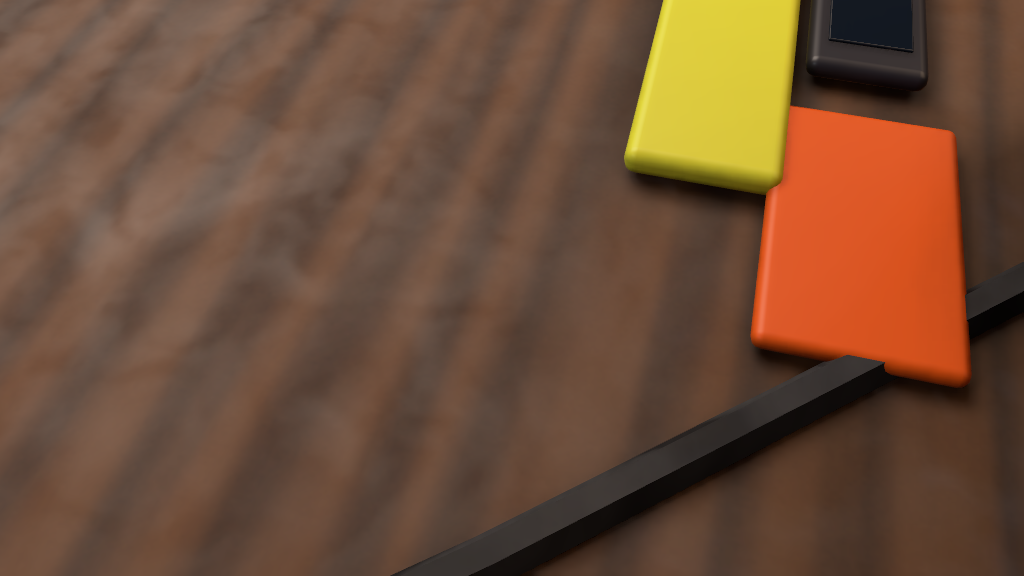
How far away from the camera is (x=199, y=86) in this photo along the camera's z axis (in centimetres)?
38.7

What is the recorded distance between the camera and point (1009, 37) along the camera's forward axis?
0.41 m

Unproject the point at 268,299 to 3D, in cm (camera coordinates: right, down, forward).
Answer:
(-8.6, 0.4, 31.8)

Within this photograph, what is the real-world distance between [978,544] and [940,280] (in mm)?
91

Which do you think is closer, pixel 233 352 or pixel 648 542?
pixel 648 542

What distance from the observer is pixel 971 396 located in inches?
11.54

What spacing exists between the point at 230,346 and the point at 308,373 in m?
0.03

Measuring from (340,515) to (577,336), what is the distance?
97 mm

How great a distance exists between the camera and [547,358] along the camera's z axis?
30.3cm

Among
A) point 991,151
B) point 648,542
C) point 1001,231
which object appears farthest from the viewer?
point 991,151

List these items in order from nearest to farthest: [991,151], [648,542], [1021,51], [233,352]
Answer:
[648,542] → [233,352] → [991,151] → [1021,51]

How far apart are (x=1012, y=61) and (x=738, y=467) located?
24.4cm

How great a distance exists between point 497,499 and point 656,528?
0.05 metres

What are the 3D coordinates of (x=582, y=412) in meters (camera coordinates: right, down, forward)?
(0.023, 0.040, 0.290)

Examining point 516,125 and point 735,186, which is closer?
point 735,186

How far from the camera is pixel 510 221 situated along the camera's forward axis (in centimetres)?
34.0

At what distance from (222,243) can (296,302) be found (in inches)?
1.63

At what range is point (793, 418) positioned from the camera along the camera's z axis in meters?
0.28

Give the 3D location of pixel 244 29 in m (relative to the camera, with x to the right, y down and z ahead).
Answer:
(-0.122, -0.117, 0.411)

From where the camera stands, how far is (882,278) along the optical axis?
0.31 m

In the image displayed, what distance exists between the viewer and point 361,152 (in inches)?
14.28

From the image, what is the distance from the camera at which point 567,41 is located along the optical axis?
1.329ft
